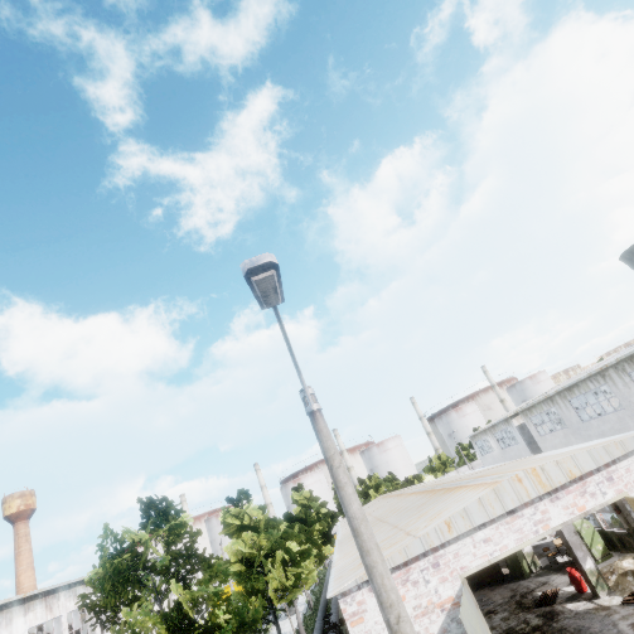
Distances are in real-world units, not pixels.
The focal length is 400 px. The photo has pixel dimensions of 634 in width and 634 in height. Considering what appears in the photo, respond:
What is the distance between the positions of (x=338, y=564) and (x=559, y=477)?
30.2 ft

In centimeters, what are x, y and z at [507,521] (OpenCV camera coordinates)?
(568, 611, 1177)

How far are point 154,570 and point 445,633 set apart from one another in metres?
8.17

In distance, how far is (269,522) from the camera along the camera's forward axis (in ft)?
78.4

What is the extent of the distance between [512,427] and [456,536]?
39.3 meters

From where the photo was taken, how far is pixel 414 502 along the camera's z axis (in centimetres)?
2132

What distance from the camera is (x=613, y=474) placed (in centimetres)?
1210

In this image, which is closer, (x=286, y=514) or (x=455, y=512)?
(x=455, y=512)

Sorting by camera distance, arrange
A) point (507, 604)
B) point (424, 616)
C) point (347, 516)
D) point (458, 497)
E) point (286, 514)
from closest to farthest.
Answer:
point (347, 516) < point (424, 616) < point (458, 497) < point (507, 604) < point (286, 514)

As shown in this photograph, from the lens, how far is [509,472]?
1370 centimetres

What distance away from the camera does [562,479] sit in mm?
11915

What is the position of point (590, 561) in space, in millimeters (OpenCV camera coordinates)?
(10976, 9841, 15714)

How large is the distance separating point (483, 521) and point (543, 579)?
12260 mm

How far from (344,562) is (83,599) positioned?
8.99 meters

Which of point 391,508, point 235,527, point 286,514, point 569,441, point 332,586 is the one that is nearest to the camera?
point 332,586

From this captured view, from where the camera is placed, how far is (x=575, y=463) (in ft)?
39.6

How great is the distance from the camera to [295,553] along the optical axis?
21.4 metres

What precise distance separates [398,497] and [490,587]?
10423 millimetres

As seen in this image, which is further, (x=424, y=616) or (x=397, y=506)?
(x=397, y=506)

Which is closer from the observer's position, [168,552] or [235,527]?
[168,552]

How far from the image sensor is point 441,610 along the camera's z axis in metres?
11.0

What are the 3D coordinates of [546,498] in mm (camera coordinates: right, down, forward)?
(6970, 5538, 11955)

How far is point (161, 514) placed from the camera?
459 inches
